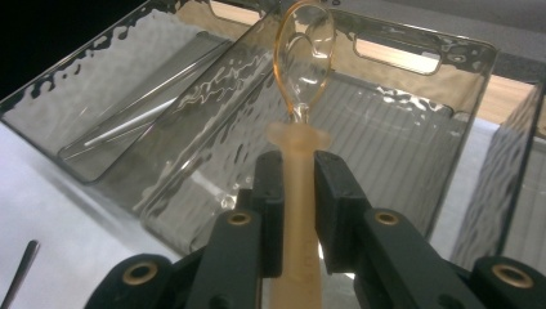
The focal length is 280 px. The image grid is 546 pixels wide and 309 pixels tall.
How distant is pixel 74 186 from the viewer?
0.287 m

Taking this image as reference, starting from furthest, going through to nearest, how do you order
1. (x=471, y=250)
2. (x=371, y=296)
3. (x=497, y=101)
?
(x=497, y=101) > (x=471, y=250) > (x=371, y=296)

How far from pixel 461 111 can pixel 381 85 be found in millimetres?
84

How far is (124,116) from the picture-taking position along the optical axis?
13.10 inches

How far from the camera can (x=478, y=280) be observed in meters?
0.056

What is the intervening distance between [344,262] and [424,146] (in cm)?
23.0

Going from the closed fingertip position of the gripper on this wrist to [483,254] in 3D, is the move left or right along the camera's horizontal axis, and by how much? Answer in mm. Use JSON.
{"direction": "right", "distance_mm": 108}

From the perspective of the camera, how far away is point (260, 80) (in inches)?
12.81

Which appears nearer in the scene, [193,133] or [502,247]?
[502,247]

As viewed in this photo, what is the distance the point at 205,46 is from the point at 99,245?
280 millimetres

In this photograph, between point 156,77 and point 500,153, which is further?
point 156,77

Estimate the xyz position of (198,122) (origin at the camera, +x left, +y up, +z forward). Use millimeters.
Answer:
(70, 30, 265)

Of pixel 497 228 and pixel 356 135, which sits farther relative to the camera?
pixel 356 135

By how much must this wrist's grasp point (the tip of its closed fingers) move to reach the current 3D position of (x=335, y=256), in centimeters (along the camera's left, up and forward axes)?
(-0.8, -2.1, -3.7)

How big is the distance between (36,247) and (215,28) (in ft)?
1.086

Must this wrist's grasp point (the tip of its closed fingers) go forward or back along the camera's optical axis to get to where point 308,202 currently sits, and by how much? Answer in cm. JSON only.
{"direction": "back", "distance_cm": 2.2}

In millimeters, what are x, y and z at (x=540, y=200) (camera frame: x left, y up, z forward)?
(-219, -37, 228)

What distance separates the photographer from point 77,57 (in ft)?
0.949

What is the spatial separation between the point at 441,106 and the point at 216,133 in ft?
0.767

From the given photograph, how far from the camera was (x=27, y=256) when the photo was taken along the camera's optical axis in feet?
0.820

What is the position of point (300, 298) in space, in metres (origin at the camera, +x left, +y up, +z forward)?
(-0.008, -0.039, 0.076)

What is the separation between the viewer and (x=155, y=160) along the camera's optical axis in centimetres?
23.5

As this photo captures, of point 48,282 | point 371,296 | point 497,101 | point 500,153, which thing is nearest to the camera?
point 371,296

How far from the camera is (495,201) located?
17.8cm

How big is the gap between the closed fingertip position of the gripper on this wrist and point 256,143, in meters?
0.178

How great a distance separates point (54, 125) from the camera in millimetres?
296

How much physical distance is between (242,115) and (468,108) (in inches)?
8.34
